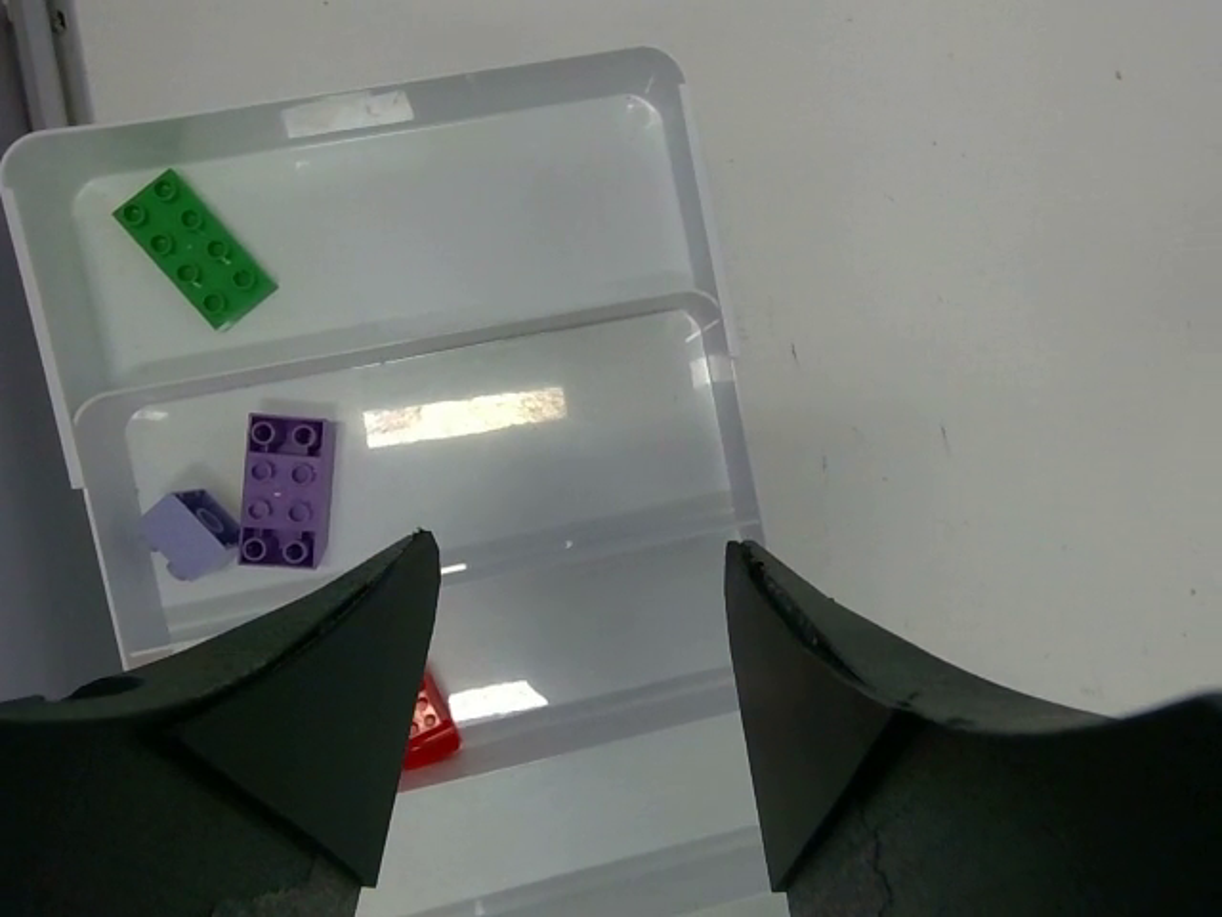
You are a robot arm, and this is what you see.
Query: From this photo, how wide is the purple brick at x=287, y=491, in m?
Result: around 0.035m
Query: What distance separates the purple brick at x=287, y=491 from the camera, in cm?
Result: around 30.9cm
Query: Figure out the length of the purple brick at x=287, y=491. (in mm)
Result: around 63mm
